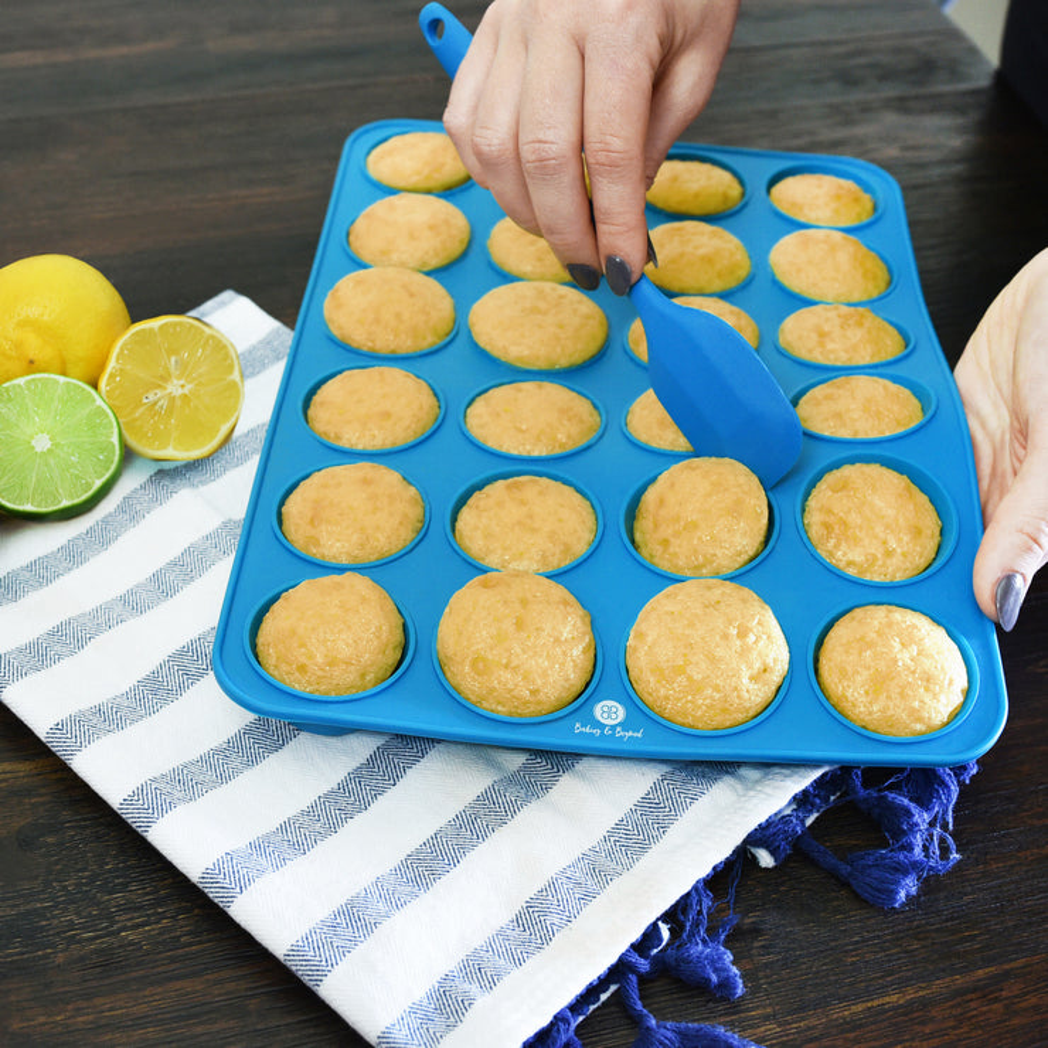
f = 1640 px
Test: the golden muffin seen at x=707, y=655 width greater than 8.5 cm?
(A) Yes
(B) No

B

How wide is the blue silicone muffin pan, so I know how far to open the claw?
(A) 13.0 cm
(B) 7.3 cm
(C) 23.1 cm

C

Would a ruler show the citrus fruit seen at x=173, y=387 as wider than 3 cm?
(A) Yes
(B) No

A

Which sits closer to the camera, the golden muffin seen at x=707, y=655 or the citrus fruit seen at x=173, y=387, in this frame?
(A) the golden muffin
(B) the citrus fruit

A

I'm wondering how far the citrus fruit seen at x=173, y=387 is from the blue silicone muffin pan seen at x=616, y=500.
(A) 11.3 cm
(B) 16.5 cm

B

